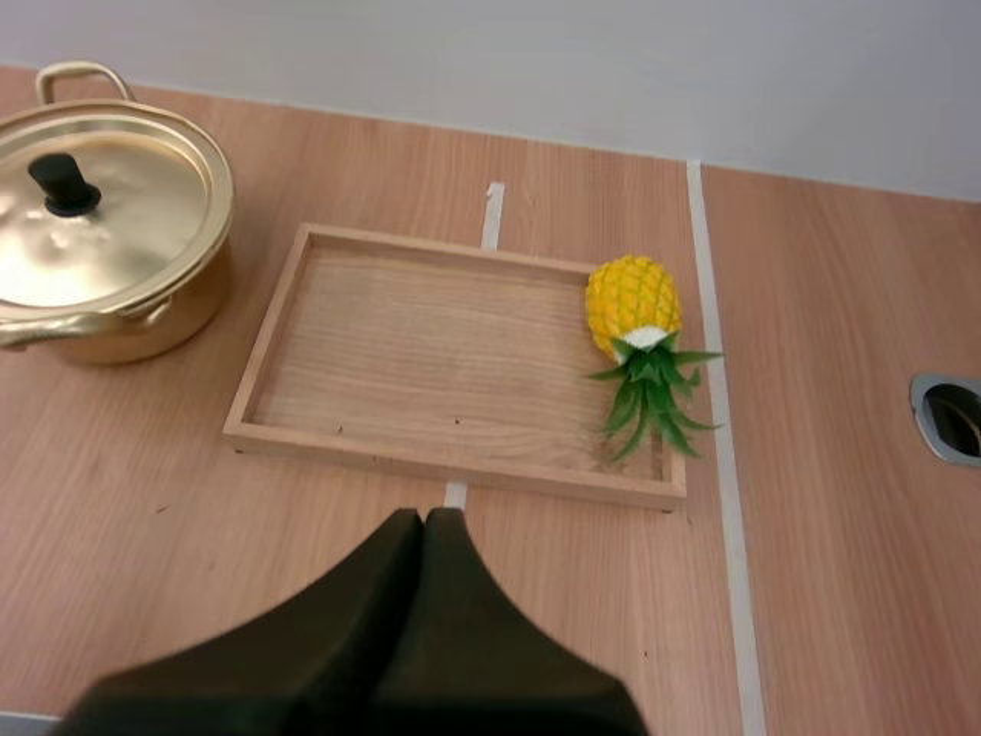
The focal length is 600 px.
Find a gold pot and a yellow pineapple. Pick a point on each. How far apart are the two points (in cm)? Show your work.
Gold pot: pixel (109, 213), depth ~ 32.8 cm
Yellow pineapple: pixel (635, 312), depth ~ 34.5 cm
Difference across the image ~ 30.1 cm
Depth difference = 34.5 - 32.8 = 1.7 cm
Total distance = sqrt(difference across the image**2 + depth difference**2) = sqrt(30.1**2 + 1.7**2) = 30.1 cm
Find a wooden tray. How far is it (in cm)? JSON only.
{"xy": [413, 361], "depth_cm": 37.8}
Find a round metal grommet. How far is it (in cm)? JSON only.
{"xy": [949, 413], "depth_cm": 40.4}
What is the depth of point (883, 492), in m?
0.372
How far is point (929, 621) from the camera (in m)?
0.335
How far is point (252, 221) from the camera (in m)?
0.433
